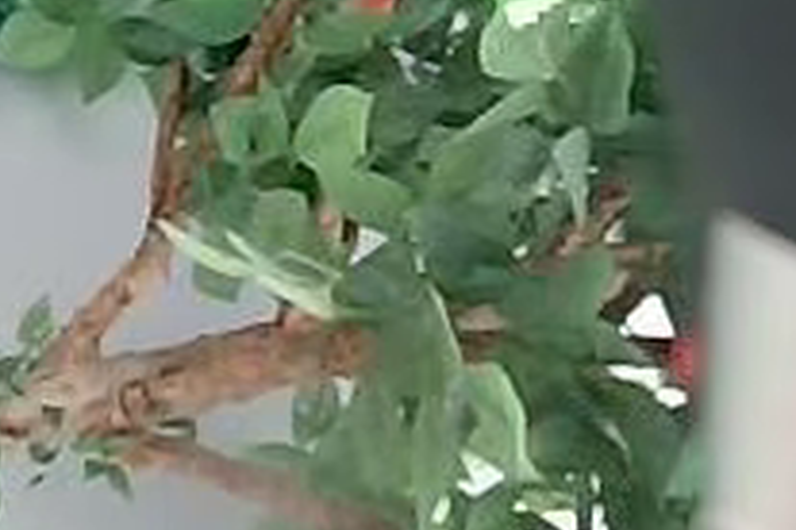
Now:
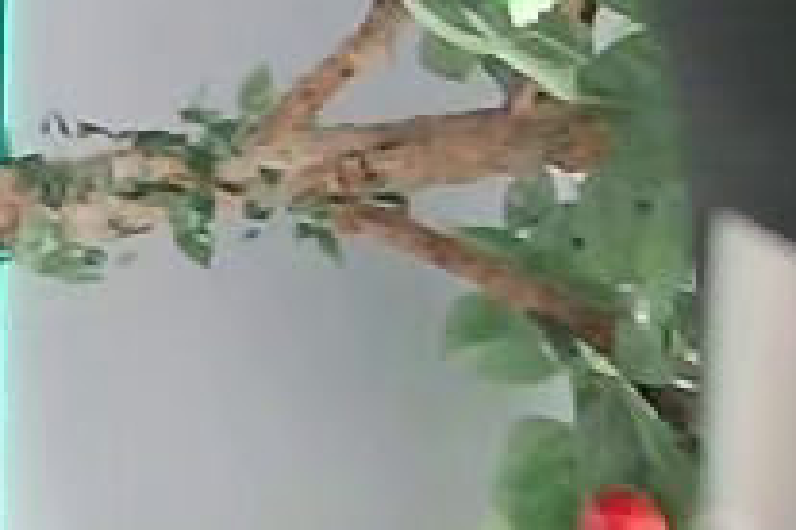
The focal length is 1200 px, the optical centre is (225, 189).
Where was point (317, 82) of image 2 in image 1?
[95, 312]
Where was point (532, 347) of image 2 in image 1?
out of view
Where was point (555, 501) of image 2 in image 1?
out of view
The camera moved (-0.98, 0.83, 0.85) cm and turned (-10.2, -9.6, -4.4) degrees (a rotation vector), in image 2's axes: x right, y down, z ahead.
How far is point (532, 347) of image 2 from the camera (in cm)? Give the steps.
Same point in image 1: out of view, so can't triangulate
Depth by eye: about 54.5 cm
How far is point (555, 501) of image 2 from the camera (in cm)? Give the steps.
Same point in image 1: out of view, so can't triangulate
Depth by eye: about 50.1 cm
